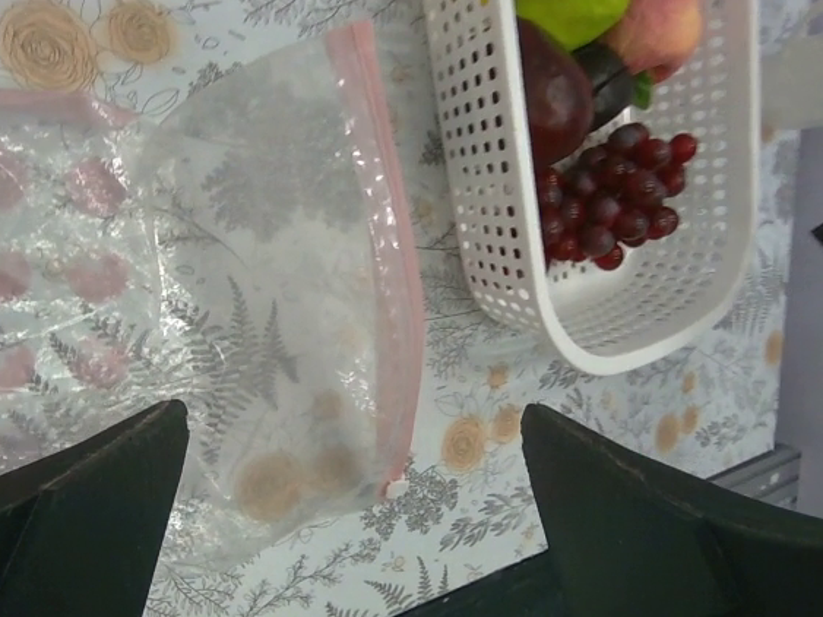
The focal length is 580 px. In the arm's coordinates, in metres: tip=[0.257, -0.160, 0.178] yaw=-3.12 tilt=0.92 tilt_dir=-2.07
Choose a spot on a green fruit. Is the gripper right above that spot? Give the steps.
Green fruit: pixel (576, 19)
Going straight down, the gripper lands at: (176, 351)
Error right in the image ~ 0.219 m
Error up in the image ~ 0.188 m
Image right, in the arm's axes = (cos(yaw), sin(yaw)) = (cos(-3.12), sin(-3.12)) = (-1.000, -0.022)
Image up, in the arm's axes = (-sin(yaw), cos(yaw)) = (0.022, -1.000)
Move = error right * image right + error up * image up = 0.219 * (-1.000, -0.022) + 0.188 * (0.022, -1.000) = (-0.215, -0.193) m
New position = tip + move = (0.257, -0.160) + (-0.215, -0.193) = (0.042, -0.353) m
Length of the move = sqrt((-0.215)**2 + (-0.193)**2) = 0.289 m
Lined up (within 0.02 m)? 0.289 >= 0.02, so no
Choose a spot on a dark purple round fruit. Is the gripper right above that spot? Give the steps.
Dark purple round fruit: pixel (598, 240)
Going straight down, the gripper lands at: (176, 351)
Error right in the image ~ 0.250 m
Error up in the image ~ 0.063 m
Image right, in the arm's axes = (cos(yaw), sin(yaw)) = (cos(-3.12), sin(-3.12)) = (-1.000, -0.022)
Image up, in the arm's axes = (-sin(yaw), cos(yaw)) = (0.022, -1.000)
Move = error right * image right + error up * image up = 0.250 * (-1.000, -0.022) + 0.063 * (0.022, -1.000) = (-0.249, -0.069) m
New position = tip + move = (0.257, -0.160) + (-0.249, -0.069) = (0.008, -0.229) m
Length of the move = sqrt((-0.249)**2 + (-0.069)**2) = 0.258 m
Lined up (within 0.02 m)? 0.258 >= 0.02, so no
